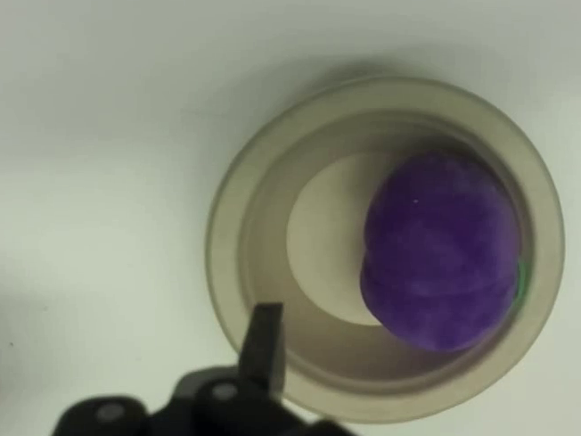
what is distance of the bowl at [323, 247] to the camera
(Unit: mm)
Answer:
317mm
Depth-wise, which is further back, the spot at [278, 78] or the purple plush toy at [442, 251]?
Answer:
The spot at [278, 78]
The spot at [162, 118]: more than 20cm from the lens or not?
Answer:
Yes
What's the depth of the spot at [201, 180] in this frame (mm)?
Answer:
312mm
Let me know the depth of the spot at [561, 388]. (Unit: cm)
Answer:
34cm
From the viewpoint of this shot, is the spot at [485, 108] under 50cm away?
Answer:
Yes
